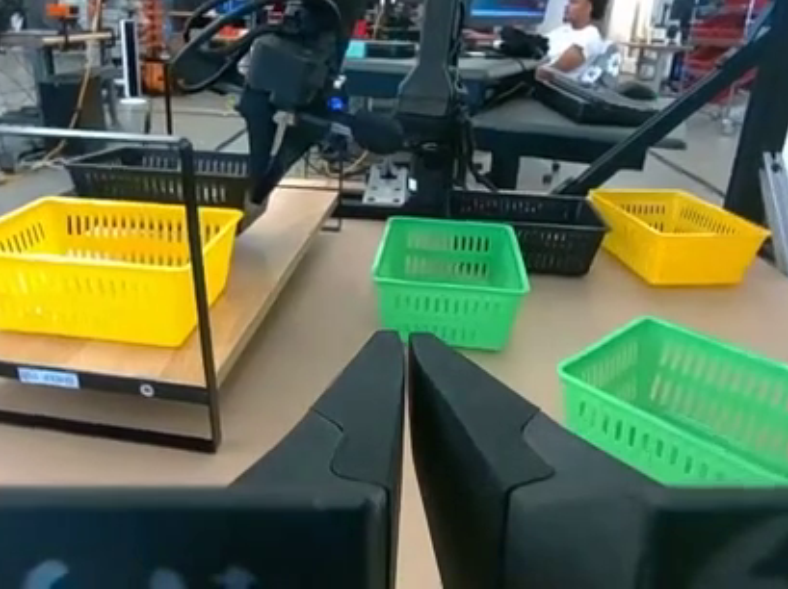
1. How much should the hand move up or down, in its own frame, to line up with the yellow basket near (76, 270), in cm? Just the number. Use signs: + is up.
-8.6
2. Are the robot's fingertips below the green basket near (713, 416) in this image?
no
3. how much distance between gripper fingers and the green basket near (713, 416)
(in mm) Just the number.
408
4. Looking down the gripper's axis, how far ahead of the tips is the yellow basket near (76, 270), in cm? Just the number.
25.4
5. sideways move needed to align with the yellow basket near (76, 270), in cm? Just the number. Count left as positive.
17.7
